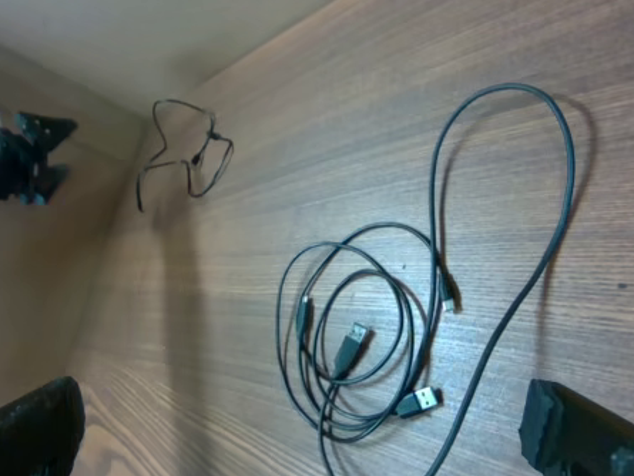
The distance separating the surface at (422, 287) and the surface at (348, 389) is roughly 0.100m.
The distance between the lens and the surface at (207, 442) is 0.477m.
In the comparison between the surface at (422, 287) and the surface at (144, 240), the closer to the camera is the surface at (422, 287).
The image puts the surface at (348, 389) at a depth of 0.364m.
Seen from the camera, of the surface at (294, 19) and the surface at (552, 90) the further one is the surface at (294, 19).
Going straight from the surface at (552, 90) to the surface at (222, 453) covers 0.425m.
